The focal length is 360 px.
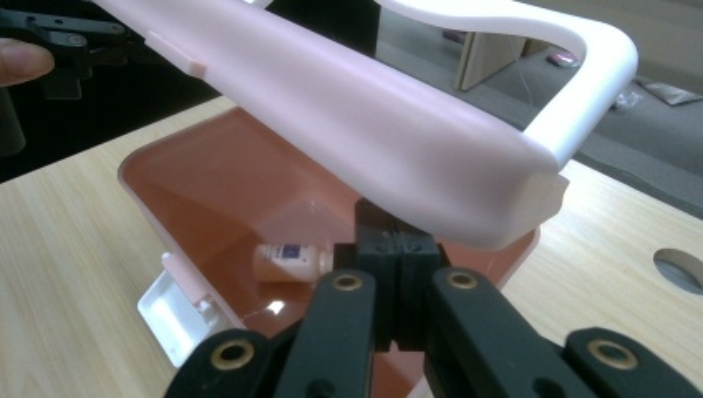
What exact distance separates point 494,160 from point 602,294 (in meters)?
0.31

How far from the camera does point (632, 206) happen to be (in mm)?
381

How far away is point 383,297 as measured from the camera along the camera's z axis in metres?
0.08

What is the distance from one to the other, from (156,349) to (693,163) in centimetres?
188.4

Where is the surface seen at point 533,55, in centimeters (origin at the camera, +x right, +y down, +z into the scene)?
(102.1, -80.6, 201.1)

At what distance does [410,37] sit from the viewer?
2.14 metres

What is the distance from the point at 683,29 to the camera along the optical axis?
43.45 inches

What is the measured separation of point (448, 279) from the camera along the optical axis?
2.77 inches

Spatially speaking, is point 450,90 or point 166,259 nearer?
point 166,259

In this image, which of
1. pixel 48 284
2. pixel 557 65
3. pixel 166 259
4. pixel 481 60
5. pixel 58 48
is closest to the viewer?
pixel 166 259

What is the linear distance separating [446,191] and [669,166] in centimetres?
178.1

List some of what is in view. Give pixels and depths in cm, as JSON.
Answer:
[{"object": "box", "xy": [224, 174], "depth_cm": 28.9}, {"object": "small bottle", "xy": [290, 262], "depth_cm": 29.5}]

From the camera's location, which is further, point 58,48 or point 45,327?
point 45,327

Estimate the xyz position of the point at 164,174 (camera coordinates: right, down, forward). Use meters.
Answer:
(-0.129, -0.017, 0.250)

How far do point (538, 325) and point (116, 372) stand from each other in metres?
0.32

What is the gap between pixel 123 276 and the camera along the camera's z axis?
12.28 inches

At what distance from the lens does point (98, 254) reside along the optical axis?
1.070ft

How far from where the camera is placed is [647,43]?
1.18m
